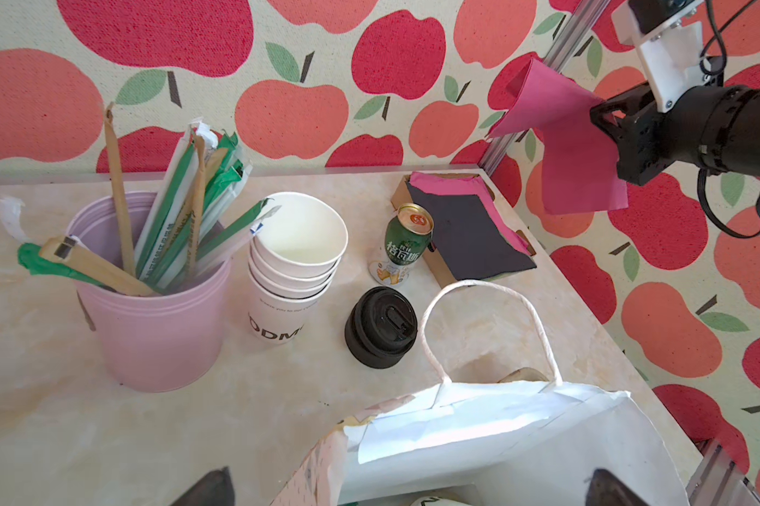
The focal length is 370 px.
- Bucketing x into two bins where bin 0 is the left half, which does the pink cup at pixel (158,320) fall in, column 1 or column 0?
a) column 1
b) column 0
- b
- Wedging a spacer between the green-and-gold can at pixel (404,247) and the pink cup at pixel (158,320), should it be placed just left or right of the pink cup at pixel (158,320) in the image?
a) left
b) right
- b
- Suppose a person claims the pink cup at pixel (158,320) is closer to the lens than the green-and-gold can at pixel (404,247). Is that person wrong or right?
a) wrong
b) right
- b
